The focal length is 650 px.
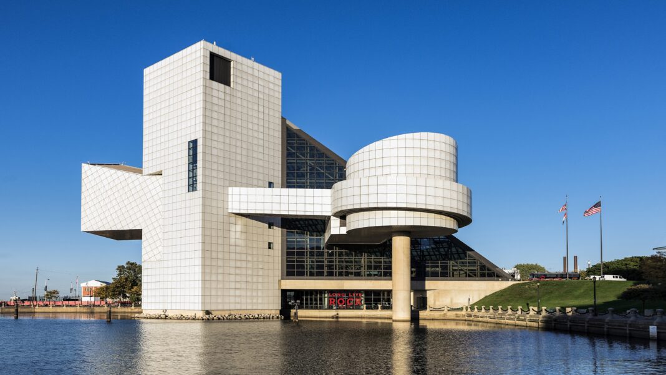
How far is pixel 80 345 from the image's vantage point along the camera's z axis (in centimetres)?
5441

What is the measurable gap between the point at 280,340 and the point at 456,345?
1528cm

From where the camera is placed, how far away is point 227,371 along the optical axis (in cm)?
3741

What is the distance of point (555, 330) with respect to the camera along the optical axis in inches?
2840

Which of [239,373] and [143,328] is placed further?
[143,328]

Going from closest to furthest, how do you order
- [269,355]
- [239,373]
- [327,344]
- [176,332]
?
[239,373] < [269,355] < [327,344] < [176,332]

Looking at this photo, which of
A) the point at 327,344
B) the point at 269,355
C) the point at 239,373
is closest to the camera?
the point at 239,373

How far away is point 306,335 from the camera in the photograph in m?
63.6

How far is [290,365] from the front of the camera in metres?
39.9

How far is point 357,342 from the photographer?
5503cm

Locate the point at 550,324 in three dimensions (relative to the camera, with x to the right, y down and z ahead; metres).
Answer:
(24.92, 15.69, 74.00)

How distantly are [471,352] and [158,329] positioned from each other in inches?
1552

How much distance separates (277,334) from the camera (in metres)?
64.5

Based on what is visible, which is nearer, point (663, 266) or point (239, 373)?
point (239, 373)

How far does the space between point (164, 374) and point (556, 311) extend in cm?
5516

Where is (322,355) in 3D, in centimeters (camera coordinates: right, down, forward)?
(-77, 1177, 4541)

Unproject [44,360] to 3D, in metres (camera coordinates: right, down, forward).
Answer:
(-19.32, 11.61, 43.34)

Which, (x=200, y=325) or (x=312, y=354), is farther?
(x=200, y=325)

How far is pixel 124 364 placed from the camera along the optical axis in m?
41.2

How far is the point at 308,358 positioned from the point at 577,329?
37.7 meters

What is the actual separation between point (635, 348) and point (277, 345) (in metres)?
28.0

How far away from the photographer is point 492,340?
2271 inches

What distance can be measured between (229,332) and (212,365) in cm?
2804
